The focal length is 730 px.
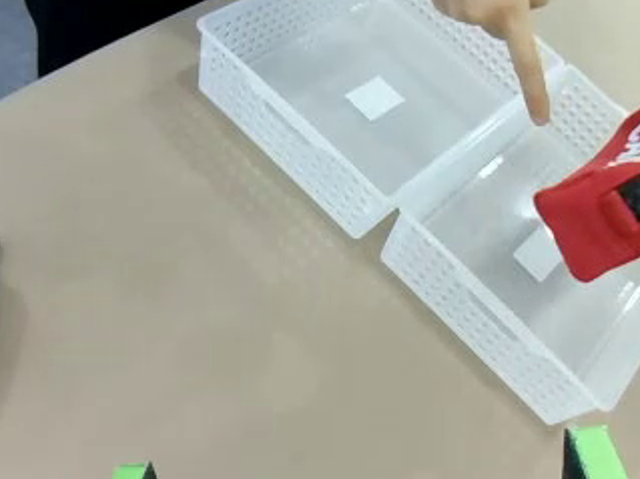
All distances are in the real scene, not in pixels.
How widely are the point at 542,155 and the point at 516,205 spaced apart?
8.1 centimetres

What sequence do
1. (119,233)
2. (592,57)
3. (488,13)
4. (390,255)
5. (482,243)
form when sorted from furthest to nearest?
(592,57) > (482,243) > (390,255) > (119,233) > (488,13)

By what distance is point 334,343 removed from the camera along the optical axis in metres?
0.527

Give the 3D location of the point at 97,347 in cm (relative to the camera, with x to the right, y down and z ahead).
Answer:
(-15.0, 7.3, 47.2)

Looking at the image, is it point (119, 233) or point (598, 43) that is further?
point (598, 43)

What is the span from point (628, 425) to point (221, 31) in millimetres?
473

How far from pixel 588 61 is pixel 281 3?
403 millimetres

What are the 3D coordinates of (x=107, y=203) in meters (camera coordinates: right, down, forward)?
(-0.160, -0.028, 0.531)

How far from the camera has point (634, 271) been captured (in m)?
0.657

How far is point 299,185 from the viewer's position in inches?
23.16

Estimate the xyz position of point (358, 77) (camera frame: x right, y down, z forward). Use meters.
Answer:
(0.036, -0.153, 0.675)

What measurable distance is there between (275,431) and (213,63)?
292mm

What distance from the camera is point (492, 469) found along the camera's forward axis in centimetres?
50.9

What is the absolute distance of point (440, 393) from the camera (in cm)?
53.1

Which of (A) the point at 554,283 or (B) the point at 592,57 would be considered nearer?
(A) the point at 554,283

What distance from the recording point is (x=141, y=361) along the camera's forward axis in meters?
0.477

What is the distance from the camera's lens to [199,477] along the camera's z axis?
0.448m

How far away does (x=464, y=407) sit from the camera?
53.1 centimetres

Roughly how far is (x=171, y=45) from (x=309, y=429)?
360 millimetres

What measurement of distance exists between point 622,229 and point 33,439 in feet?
1.335

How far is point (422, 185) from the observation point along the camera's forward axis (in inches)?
21.16

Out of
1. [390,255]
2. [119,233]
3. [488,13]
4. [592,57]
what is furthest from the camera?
[592,57]
